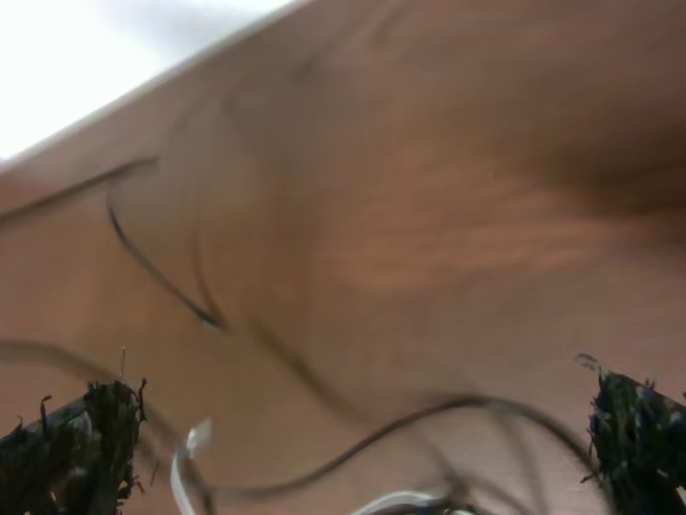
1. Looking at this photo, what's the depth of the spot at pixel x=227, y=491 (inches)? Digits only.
15.9
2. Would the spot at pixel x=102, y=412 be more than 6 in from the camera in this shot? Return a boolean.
False
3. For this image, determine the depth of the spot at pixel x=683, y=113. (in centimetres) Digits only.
28.9
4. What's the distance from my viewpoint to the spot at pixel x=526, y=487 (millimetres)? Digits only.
283
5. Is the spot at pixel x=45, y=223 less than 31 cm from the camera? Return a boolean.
False
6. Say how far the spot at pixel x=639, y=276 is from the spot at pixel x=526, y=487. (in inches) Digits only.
5.8
